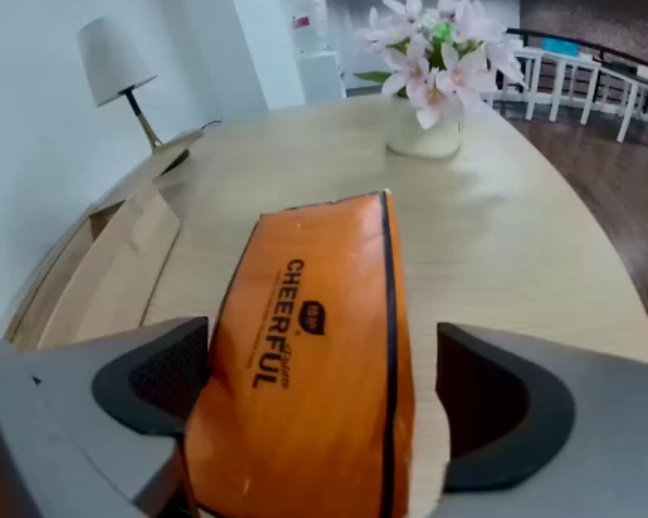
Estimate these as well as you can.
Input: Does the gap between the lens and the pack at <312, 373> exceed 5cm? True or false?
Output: true
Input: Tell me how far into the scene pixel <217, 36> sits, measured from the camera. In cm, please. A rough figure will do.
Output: It's about 60cm away.
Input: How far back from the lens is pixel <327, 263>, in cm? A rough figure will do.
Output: The camera is 11cm from pixel <327, 263>.
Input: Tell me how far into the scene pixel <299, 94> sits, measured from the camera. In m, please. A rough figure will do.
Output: Its depth is about 1.17m.
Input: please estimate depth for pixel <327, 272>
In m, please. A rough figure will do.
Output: The camera is 0.11m from pixel <327, 272>.
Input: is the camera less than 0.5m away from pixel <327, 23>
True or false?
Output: false
